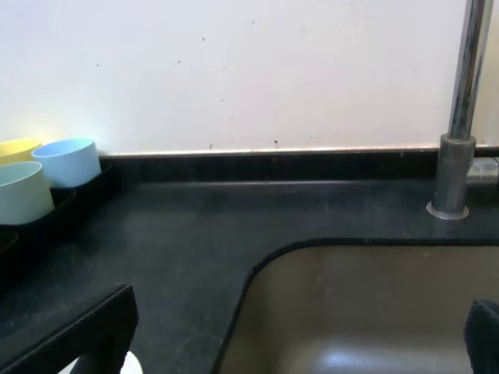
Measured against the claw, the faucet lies right.
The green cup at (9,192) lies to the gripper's left.
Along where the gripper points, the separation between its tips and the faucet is twenty-seven centimetres.
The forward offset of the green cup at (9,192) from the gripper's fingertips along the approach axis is twenty-five centimetres.
